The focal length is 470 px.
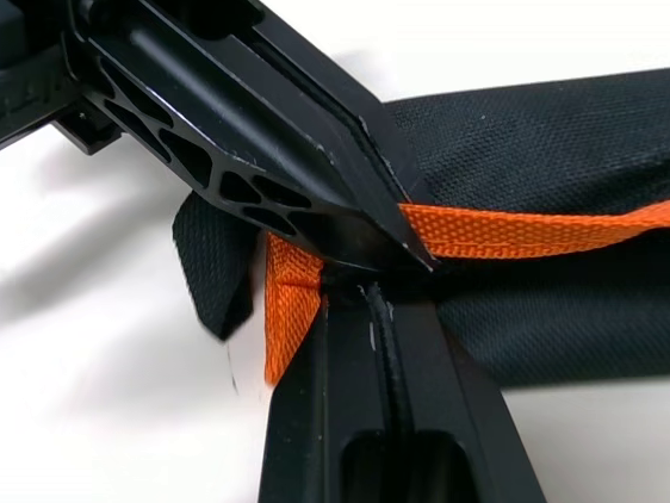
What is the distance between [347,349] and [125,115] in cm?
6.3

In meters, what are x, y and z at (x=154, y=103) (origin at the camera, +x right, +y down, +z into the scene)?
(-0.032, -0.026, 0.082)

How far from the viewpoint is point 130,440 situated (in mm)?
93

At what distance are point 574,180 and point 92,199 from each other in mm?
117

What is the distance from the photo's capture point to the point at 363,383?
6.3 centimetres

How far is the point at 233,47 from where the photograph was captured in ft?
0.26

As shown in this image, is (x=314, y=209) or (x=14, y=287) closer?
(x=314, y=209)

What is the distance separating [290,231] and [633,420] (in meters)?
0.07

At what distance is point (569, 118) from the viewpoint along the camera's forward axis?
0.342 feet

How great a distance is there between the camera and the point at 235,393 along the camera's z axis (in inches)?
3.82

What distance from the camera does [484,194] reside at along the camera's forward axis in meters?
0.10

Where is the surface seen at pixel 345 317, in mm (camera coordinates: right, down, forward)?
(2, 11, 79)

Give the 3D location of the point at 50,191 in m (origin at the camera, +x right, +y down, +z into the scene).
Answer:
(-0.078, -0.017, 0.127)

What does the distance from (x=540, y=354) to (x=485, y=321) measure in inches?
0.48

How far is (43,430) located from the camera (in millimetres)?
94

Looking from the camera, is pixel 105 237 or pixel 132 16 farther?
pixel 105 237

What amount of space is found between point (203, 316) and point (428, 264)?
0.05m

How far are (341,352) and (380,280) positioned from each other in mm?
22

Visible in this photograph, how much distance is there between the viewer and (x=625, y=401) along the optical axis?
9.0cm

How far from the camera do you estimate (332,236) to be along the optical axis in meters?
0.08

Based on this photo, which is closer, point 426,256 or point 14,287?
point 426,256
